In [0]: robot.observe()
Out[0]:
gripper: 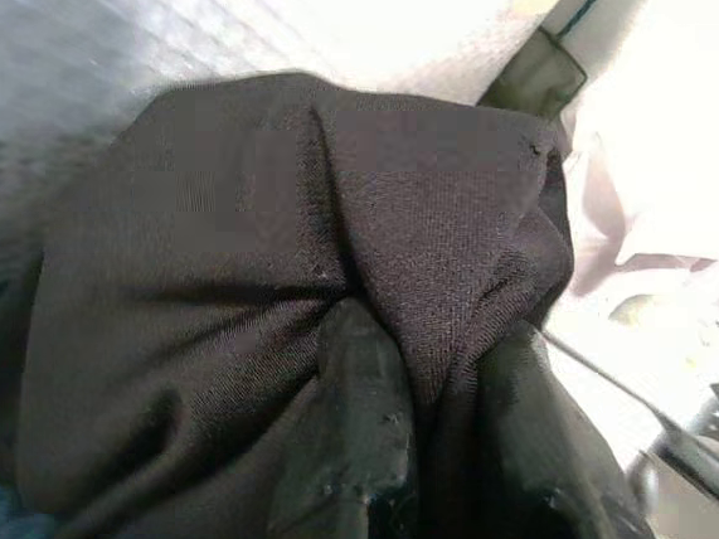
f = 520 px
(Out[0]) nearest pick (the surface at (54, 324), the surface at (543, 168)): the surface at (543, 168)
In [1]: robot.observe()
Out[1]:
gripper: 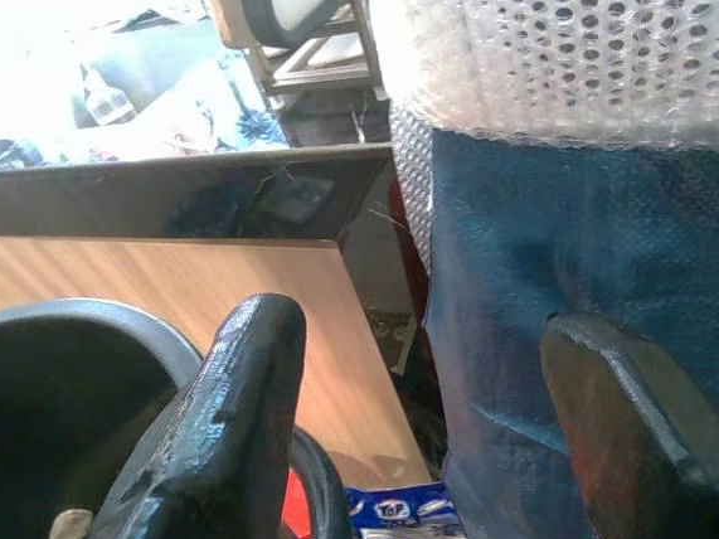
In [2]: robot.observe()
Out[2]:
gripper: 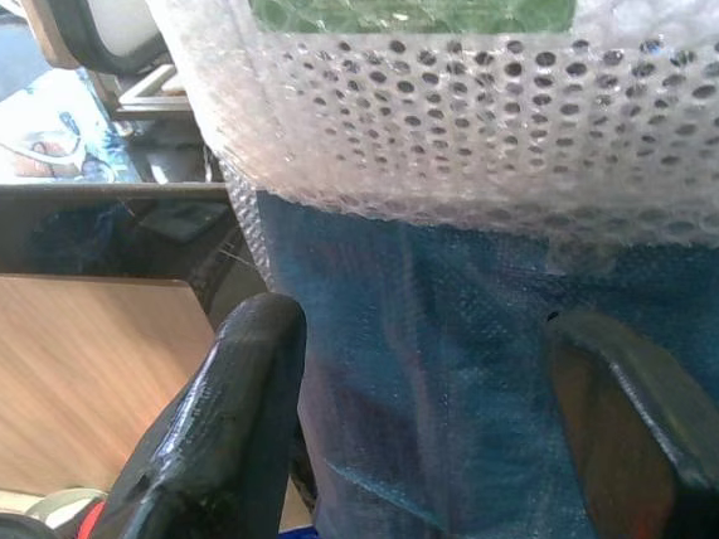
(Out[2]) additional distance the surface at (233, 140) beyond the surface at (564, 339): 10.2 cm
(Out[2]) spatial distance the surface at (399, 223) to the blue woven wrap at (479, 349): 7.2 cm
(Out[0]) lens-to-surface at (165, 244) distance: 11.2 cm
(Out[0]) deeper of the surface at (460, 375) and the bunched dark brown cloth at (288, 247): the bunched dark brown cloth at (288, 247)
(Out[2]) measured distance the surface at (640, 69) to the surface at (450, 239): 8.5 cm
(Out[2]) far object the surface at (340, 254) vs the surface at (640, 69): the surface at (340, 254)
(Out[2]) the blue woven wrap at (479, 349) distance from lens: 22.3 cm
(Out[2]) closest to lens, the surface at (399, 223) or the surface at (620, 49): the surface at (620, 49)
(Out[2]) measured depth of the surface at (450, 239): 18.9 cm
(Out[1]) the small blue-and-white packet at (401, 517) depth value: 71.1 cm
